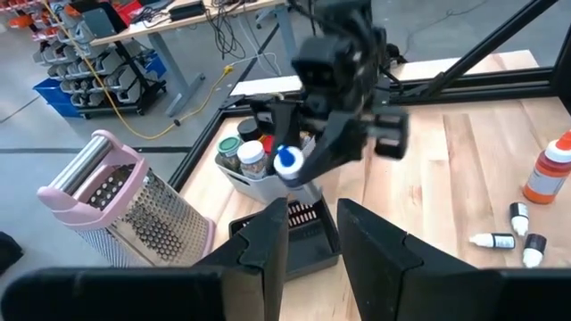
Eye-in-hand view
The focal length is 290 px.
**Question:** Before the grasp: does the cap at x=251, y=151 fit within a 10 cm grip aperture?
**Answer:** Yes

